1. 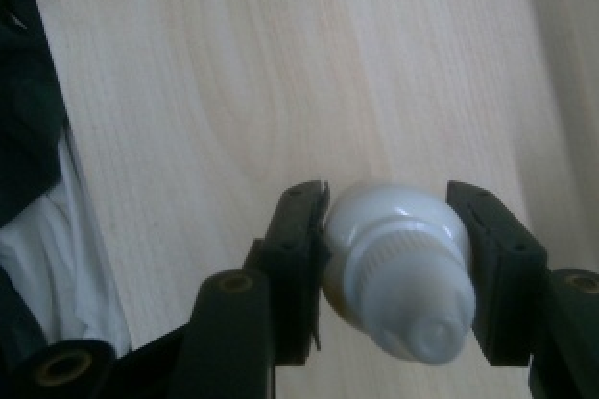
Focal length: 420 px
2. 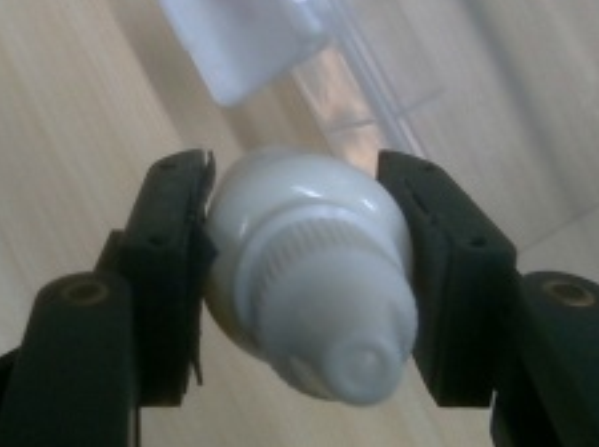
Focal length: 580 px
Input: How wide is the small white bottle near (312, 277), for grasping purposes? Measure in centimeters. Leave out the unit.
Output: 2.8
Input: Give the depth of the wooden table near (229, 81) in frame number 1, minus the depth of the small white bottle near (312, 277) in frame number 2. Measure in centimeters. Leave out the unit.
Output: 8.3
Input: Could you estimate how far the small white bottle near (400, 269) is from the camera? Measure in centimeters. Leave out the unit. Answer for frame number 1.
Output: 7.0
